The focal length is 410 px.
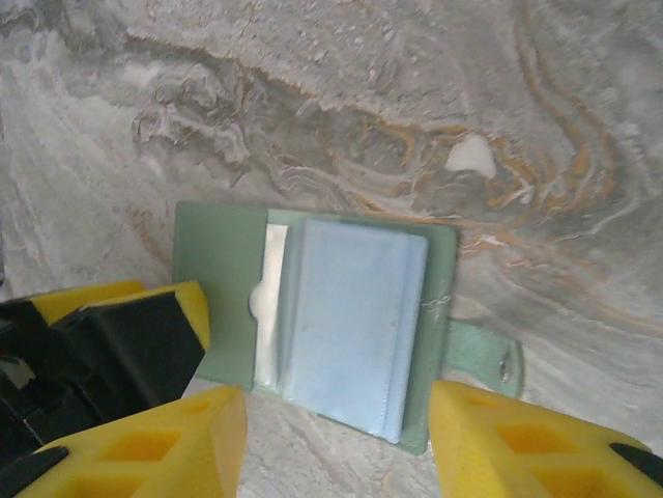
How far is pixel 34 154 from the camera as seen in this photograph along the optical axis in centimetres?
33.2

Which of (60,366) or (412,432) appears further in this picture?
(412,432)

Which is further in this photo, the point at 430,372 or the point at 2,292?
the point at 2,292

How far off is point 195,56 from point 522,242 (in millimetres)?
217

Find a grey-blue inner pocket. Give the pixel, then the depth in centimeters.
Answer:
(352, 321), 20.3 centimeters

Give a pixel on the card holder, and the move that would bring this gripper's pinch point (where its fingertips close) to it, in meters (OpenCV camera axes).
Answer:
(223,280), offset (-0.067, -0.017, 0.149)

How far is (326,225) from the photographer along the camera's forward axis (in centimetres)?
21.0

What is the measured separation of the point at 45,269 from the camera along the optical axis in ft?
1.081

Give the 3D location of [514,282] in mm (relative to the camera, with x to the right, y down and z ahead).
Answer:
(77, 14, 170)

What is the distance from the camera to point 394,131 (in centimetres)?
19.2

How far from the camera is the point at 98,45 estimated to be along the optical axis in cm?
29.1

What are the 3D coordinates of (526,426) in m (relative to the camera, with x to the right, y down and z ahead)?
(0.034, 0.031, 0.071)

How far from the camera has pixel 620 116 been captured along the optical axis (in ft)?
0.498

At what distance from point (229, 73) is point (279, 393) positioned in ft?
0.614

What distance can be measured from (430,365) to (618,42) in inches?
5.93

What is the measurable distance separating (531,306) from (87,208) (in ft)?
0.998

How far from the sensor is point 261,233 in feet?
0.751

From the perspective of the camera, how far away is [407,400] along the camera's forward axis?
0.192m

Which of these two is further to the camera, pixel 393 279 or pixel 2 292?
pixel 2 292
